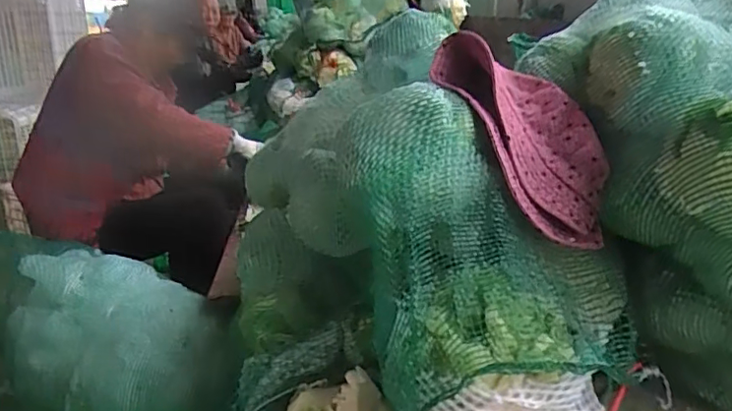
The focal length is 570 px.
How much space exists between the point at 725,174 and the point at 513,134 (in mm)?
230

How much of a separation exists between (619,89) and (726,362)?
0.378 m

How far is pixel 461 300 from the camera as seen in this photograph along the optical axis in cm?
61.7

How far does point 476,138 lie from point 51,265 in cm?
102.7

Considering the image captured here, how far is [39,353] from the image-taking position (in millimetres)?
1163

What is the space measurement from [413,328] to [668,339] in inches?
14.58

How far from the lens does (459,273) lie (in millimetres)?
632

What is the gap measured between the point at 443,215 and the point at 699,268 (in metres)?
0.323

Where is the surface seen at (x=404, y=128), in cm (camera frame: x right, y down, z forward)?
(4.6, -9.1, 67.2)

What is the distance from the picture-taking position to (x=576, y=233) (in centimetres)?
68.6

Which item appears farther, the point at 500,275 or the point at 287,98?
the point at 287,98

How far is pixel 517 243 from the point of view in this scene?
0.653 metres

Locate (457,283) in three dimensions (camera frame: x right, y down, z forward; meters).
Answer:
(0.101, 0.086, 0.628)

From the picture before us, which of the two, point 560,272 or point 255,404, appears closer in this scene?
point 560,272

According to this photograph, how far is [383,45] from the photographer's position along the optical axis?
1042 millimetres

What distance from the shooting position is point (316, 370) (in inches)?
30.94

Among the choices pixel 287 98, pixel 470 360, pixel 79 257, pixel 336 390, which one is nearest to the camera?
pixel 470 360

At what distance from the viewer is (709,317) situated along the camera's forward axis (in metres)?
0.715

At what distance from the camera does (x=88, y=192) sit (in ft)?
4.807

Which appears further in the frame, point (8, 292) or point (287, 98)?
point (287, 98)

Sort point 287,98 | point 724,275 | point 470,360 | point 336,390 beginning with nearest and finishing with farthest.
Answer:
1. point 470,360
2. point 724,275
3. point 336,390
4. point 287,98

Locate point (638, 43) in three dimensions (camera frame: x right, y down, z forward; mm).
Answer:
(323, -192, 681)

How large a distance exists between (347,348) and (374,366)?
0.051 metres
